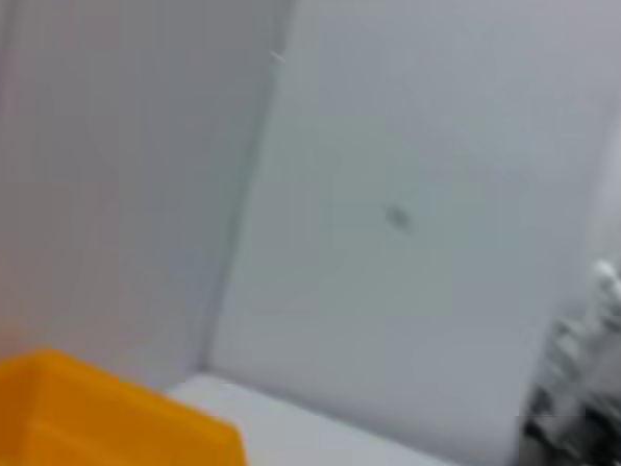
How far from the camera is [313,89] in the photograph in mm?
760

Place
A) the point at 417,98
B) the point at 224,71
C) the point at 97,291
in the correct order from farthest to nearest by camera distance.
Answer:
the point at 417,98 > the point at 224,71 > the point at 97,291

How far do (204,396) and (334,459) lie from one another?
181 millimetres

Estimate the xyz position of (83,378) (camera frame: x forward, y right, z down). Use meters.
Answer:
(0.490, -0.173, 0.112)

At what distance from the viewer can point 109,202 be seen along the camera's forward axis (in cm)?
54.0

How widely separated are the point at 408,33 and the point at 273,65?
6.26 inches

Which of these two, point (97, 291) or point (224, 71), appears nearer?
point (97, 291)

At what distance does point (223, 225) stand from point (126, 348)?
0.616 feet

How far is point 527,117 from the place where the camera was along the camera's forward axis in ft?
2.295

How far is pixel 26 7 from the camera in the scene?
40.3cm

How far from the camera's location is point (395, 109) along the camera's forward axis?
736mm

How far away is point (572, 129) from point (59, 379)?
56.1cm

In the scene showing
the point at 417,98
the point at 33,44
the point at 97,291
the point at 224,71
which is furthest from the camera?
the point at 417,98

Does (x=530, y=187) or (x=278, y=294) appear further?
(x=278, y=294)

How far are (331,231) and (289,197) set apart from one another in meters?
0.068

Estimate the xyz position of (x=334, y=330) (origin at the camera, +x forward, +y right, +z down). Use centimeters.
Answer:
(78.4, 3.0, 12.1)

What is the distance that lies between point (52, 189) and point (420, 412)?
50.2 centimetres

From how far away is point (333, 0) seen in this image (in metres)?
0.743

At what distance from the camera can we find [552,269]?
0.710 metres

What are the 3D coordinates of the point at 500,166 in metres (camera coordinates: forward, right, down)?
(0.712, 0.212, -0.075)

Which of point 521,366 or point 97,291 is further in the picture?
point 521,366

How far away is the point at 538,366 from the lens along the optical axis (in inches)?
30.36

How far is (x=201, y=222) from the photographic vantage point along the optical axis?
27.59 inches
